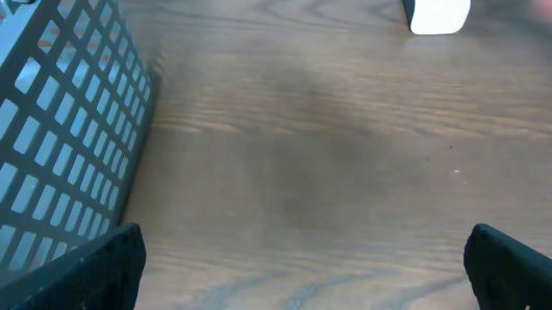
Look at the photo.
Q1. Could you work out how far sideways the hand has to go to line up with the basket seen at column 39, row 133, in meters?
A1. Left 0.198 meters.

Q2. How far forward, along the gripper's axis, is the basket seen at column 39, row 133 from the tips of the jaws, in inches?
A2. 6.0 inches.

